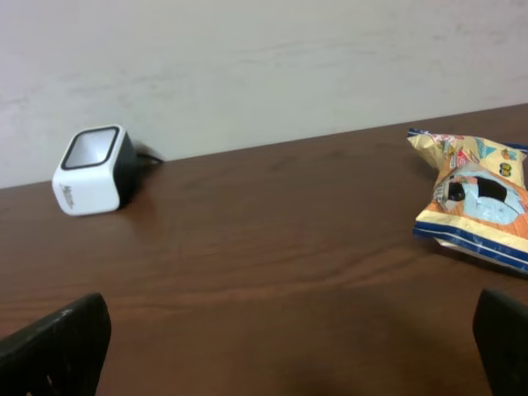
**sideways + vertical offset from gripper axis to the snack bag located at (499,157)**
22.8 centimeters to the right; 5.0 centimeters down

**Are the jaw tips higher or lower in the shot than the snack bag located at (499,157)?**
lower

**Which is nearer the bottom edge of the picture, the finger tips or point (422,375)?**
point (422,375)

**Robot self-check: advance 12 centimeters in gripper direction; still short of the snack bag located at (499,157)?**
yes

